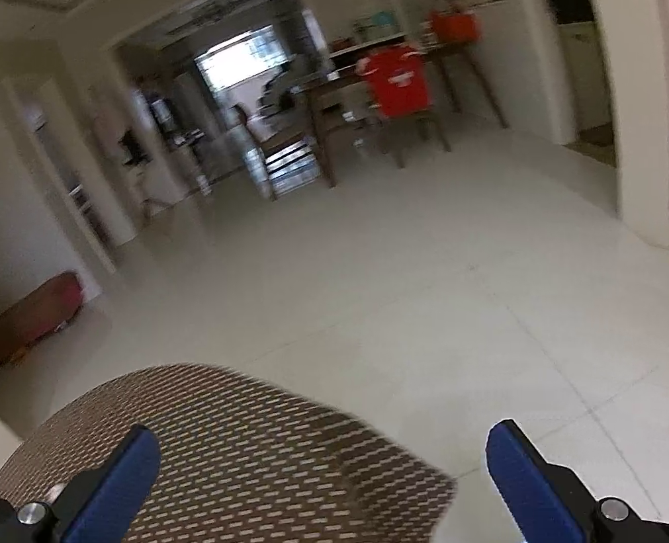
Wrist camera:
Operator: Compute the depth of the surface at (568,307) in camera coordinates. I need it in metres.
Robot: 1.46m
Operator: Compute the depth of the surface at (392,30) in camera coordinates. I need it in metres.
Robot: 4.53m
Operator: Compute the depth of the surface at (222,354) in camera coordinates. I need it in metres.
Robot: 2.04m
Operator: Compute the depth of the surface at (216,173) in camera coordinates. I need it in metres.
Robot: 5.33m
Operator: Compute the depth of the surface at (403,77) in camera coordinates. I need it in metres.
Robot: 2.90m
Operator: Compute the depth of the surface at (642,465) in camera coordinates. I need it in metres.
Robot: 0.83m
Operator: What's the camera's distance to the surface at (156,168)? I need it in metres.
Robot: 4.85m
